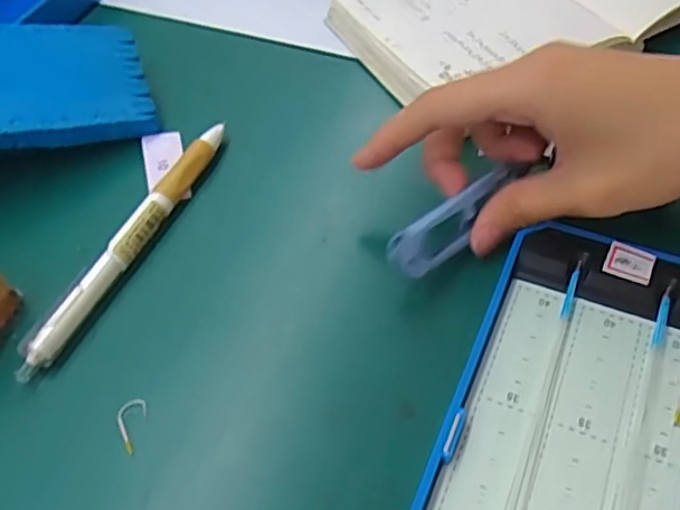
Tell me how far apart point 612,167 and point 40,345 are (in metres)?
0.22

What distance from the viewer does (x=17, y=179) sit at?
0.33 metres

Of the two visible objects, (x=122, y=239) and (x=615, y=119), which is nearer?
(x=615, y=119)

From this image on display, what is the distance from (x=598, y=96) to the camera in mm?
219

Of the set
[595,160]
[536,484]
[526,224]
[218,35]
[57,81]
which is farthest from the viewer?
[218,35]

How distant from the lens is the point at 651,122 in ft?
0.71

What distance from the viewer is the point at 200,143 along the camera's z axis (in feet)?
1.02

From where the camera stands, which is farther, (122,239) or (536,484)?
(122,239)

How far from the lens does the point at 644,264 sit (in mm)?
250

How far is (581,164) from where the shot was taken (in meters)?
0.23

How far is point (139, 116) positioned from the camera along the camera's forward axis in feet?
1.06

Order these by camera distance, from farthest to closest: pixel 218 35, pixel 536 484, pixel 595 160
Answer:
pixel 218 35 → pixel 595 160 → pixel 536 484

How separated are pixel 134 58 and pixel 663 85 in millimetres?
252

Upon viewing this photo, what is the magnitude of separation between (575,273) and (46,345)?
20.4 cm

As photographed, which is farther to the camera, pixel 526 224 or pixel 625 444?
pixel 526 224

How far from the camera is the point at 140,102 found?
32.6 cm

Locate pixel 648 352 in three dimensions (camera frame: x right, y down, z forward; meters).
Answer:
(0.115, 0.036, 0.234)

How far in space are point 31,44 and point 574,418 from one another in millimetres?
298

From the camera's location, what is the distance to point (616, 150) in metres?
0.22

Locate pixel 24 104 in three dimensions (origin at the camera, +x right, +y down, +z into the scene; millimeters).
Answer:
(-143, -68, 305)

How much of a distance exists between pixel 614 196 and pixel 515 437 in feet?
0.31

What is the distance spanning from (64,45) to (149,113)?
0.05 meters

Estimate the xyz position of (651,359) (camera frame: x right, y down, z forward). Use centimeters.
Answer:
(11.5, 3.9, 23.2)
